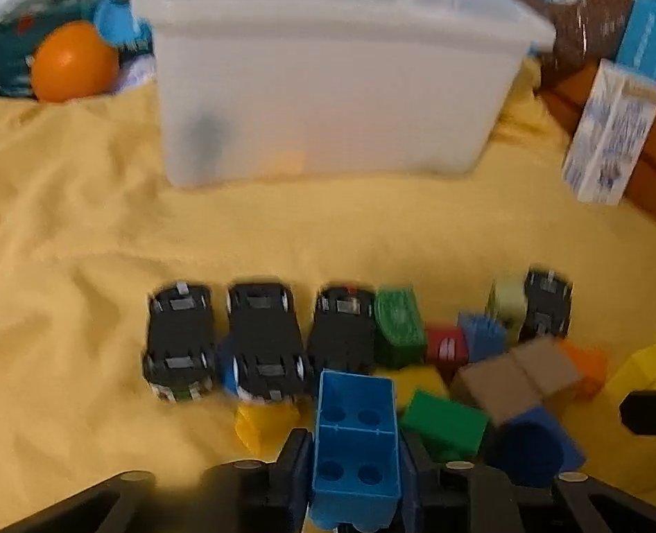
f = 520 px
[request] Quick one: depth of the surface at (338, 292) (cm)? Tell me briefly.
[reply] In camera coordinates, the surface at (338, 292) has a depth of 24.4 centimetres.
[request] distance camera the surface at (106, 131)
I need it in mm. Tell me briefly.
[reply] The estimated depth of the surface at (106, 131) from the camera is 342 millimetres.
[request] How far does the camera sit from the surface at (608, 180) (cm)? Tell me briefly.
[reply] Along the camera's viewing axis, the surface at (608, 180) is 39.0 centimetres out.
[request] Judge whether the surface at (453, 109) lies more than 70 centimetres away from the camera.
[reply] No.
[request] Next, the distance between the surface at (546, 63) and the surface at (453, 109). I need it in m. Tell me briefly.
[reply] As the crow flies, the surface at (546, 63) to the surface at (453, 109) is 0.178 metres.
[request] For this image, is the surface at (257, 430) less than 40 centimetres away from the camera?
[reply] Yes.
